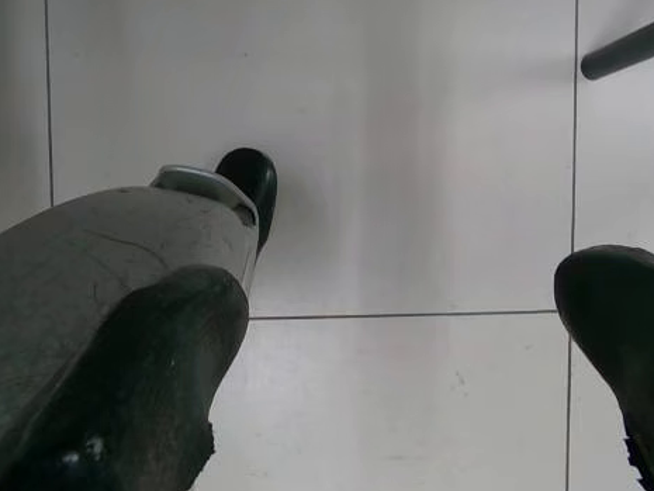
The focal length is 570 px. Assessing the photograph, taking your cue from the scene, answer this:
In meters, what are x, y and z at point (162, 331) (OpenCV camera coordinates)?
(-0.021, 0.011, 0.075)

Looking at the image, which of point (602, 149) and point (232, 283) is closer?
point (232, 283)

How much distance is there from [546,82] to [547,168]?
3.60 inches

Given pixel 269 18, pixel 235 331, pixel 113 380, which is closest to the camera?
pixel 113 380

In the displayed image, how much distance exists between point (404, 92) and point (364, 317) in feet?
0.80

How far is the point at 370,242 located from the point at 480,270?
127 millimetres

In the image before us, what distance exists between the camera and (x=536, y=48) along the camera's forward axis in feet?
1.90

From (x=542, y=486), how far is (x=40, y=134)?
2.187 ft

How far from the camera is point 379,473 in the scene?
64.5 centimetres

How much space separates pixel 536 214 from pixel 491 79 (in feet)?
0.51

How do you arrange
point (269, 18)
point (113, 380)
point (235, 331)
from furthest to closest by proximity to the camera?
1. point (269, 18)
2. point (235, 331)
3. point (113, 380)

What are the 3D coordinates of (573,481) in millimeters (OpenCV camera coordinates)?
(288, 276, 659)

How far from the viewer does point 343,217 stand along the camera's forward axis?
0.60m

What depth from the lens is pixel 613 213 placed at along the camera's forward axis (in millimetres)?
608

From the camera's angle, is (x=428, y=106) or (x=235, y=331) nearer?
(x=235, y=331)

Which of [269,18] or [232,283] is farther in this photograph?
[269,18]

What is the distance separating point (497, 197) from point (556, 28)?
0.616 ft

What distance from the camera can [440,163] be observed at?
598mm

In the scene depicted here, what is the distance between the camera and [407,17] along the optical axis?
0.57 meters

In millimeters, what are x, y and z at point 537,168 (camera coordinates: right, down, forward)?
(229, -84, 602)

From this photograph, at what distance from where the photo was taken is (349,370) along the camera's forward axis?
2.081 ft

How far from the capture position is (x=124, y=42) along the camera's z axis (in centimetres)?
57.0

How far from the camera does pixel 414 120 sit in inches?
23.15
